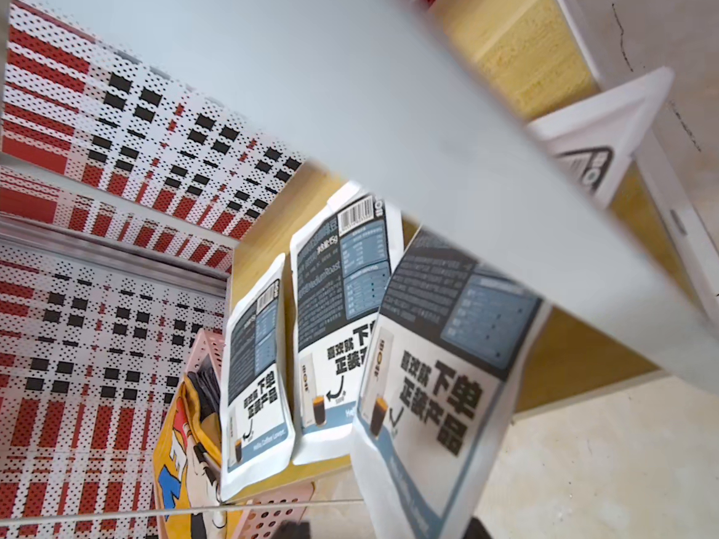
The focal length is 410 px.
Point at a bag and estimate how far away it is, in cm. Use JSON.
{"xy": [256, 419], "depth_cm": 24.1}
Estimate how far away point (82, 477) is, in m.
0.668
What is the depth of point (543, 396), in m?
0.128
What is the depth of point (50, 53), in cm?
46.5
